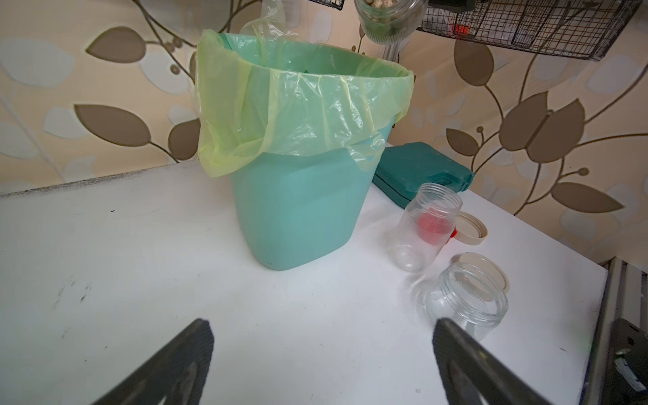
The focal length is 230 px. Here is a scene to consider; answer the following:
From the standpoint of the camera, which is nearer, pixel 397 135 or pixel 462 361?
pixel 462 361

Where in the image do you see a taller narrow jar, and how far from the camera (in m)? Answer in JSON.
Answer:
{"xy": [425, 227], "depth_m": 0.330}

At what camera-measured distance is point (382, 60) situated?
0.997ft

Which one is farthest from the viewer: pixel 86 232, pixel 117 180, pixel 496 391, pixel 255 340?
pixel 117 180

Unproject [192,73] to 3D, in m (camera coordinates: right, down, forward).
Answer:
(-0.278, -0.256, 0.478)

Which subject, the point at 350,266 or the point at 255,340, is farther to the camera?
the point at 350,266

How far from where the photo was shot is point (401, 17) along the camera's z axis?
10.50 inches

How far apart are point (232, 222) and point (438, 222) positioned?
340 millimetres

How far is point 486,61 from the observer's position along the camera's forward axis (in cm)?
59.0

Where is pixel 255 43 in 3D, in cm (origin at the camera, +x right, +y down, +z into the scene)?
(-9.6, -20.9, 31.9)

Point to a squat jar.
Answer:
[466,302]

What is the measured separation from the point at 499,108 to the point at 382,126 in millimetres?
566

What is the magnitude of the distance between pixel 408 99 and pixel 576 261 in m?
0.517

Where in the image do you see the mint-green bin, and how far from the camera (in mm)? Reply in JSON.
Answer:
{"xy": [302, 211], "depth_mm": 273}

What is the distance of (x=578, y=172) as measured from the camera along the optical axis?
0.508m

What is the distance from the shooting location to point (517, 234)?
0.501 metres

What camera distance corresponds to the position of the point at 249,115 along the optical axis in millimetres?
196

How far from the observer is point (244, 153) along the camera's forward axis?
21.4cm

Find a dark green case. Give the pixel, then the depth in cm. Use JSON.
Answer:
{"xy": [420, 168], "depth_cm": 55.4}

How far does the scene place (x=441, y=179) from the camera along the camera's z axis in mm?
561

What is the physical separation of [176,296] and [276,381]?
16.4 cm
